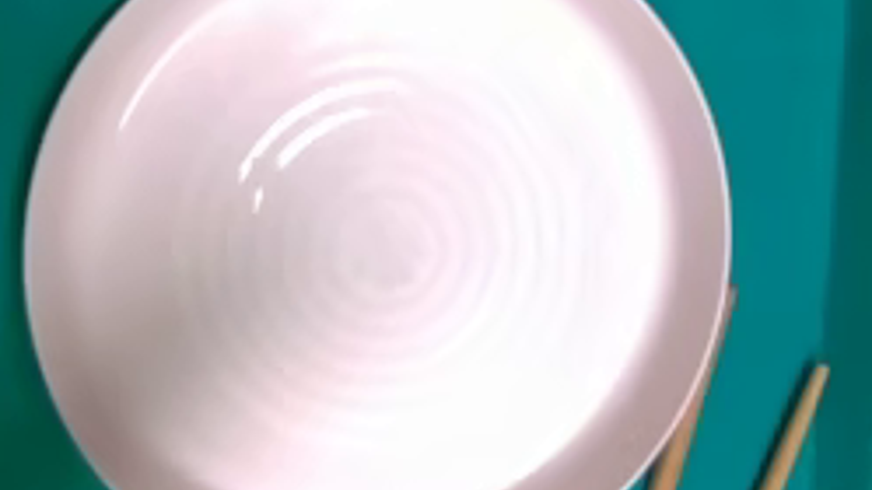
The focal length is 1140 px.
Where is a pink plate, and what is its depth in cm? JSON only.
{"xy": [376, 229], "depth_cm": 30.8}
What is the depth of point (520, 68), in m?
0.31
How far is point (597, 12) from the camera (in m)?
0.30
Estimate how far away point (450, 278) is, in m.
0.32
